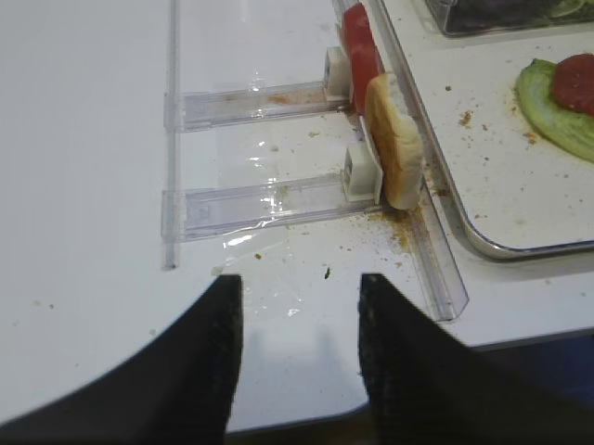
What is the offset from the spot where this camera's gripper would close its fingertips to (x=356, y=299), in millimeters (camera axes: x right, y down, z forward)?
(36, 35, 167)

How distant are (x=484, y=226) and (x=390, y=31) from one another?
0.711 ft

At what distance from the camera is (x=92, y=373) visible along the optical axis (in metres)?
0.269

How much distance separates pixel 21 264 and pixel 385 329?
0.298 m

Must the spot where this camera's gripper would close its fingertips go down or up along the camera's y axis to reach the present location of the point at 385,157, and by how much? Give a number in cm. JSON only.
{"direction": "up", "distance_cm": 5.5}

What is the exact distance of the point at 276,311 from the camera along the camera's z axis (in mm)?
285

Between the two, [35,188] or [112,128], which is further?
[112,128]

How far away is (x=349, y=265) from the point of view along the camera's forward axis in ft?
0.989

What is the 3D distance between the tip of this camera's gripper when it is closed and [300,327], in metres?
0.166

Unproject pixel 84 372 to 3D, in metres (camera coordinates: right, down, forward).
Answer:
(-0.125, 0.101, 0.269)

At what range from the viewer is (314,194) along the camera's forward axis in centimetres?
33.3

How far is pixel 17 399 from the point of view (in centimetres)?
26.2

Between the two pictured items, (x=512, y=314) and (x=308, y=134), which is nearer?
(x=512, y=314)

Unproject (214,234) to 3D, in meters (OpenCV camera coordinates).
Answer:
(-0.058, 0.023, 0.317)

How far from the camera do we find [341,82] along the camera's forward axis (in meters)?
0.361

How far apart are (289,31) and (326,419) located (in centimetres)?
34.0

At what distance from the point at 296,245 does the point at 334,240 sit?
2.6 cm

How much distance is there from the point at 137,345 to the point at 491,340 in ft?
0.696

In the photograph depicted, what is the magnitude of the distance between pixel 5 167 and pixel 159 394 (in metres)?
0.361

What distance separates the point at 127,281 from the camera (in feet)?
0.983

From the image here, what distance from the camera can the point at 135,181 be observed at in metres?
0.344

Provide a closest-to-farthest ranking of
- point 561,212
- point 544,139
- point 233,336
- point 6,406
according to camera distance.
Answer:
1. point 233,336
2. point 6,406
3. point 561,212
4. point 544,139

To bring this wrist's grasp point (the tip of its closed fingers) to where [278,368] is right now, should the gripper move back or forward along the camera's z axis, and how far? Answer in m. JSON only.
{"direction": "forward", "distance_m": 0.146}

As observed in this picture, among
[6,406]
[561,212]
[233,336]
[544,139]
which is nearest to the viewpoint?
[233,336]

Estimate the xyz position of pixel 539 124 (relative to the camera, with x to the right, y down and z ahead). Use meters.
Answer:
(0.184, -0.058, 0.350)

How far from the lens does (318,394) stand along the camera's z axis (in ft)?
0.848

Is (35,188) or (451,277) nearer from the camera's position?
(451,277)
